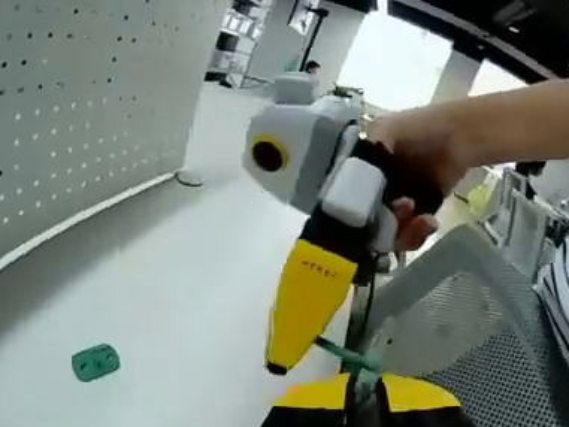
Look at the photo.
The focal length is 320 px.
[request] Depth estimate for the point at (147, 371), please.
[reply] That's 0.23 metres.
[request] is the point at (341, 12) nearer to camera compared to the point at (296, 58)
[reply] No.
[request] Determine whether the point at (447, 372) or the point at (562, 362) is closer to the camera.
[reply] The point at (562, 362) is in front.
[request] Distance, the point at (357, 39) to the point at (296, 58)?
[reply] Roughly 3.49 metres in a straight line.
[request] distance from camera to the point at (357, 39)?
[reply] 4.88 metres or so.
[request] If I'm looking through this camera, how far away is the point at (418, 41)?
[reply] I'd estimate 4.63 metres.
